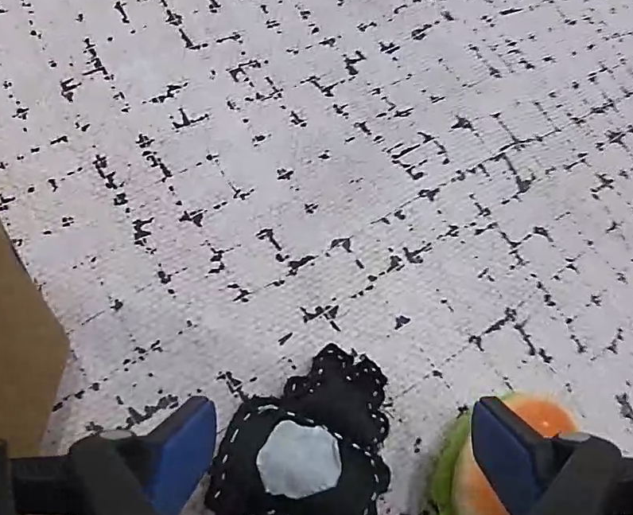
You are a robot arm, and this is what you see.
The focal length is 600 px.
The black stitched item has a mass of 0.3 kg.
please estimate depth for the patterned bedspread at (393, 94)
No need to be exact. approx. 10 inches
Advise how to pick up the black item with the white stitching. Grip it gently around its body, since it looks like soft fabric that could bend or be pulled out of shape.
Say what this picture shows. It shows a gripper's two fingers above a pale, dark-marked fabric surface with a black stitched item and an orange and green object on it.
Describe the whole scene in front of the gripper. A pale, textured fabric surface with a broken pattern of dark marks fills most of the view. Near the bottom are a black fabric item with white stitching and a pale patch, and a rounded orange and green object partly hidden by a gripper finger. A brown, cardboard-like object sits at the left edge.
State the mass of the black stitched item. The black stitched item has a mass of 0.3 kg.
